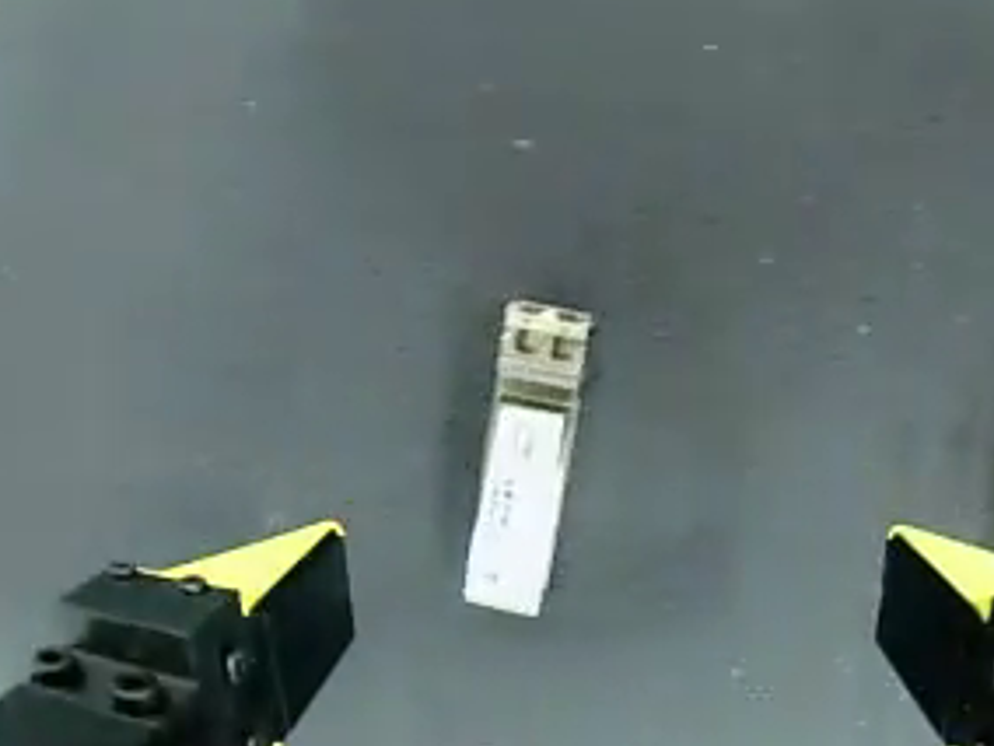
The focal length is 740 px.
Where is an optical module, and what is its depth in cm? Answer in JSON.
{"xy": [526, 457], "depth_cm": 12.0}
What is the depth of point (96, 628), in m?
0.060
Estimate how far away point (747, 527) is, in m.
0.121
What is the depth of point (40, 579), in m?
0.129
